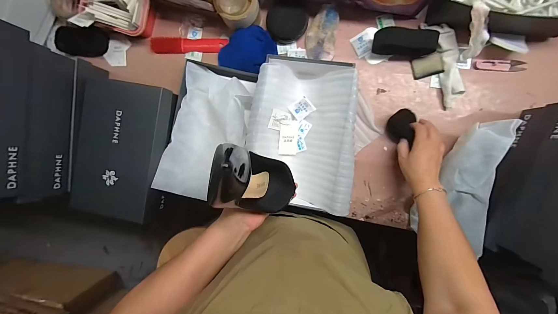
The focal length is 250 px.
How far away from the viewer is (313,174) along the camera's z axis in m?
0.546

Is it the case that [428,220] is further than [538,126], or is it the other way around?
[538,126]

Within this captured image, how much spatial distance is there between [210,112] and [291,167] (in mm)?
231

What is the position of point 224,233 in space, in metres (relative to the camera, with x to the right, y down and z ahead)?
(-0.081, 0.113, 0.369)

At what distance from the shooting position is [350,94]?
0.487m

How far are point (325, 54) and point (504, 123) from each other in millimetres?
361

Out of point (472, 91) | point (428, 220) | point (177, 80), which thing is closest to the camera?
point (428, 220)

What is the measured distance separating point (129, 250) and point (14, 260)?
0.562 m

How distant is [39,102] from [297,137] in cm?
50.8

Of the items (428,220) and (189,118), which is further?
(189,118)

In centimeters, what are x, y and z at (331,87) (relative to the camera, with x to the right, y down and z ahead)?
(11.0, -14.5, 52.0)

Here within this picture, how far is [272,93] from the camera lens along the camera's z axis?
0.523 meters

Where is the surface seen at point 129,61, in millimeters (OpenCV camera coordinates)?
(-382, -245, 636)

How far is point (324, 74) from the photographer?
525mm

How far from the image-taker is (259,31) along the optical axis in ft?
1.811

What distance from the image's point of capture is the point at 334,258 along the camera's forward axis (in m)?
0.315

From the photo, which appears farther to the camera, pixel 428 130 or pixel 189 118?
pixel 189 118

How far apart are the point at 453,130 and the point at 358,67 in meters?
0.248

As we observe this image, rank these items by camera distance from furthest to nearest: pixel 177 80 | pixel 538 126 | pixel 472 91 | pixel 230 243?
pixel 177 80 → pixel 472 91 → pixel 538 126 → pixel 230 243

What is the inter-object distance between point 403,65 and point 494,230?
378mm

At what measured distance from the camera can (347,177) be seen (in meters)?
0.496

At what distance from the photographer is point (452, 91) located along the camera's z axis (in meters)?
0.529

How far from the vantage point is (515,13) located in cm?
48.8
